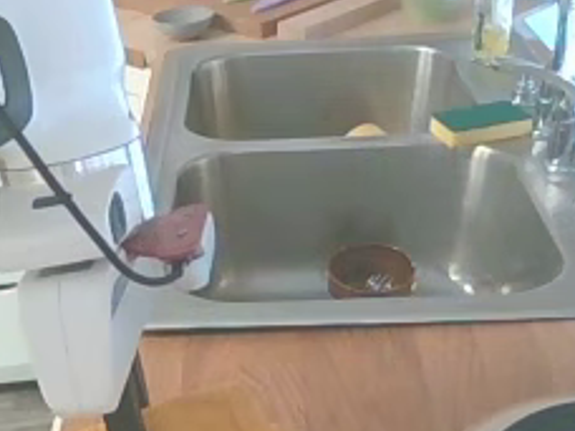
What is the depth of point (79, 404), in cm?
51.1
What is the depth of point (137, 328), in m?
0.60
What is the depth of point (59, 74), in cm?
51.0
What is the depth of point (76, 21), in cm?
50.8
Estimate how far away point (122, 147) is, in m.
0.54
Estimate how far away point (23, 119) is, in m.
0.50
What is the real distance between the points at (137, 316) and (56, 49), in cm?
17.2
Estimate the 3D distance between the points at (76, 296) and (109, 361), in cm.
3.8
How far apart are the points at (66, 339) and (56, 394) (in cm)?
3.1
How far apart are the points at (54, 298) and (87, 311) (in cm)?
1.8
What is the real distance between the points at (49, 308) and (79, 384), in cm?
4.2
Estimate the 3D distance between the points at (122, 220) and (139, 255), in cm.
11.9
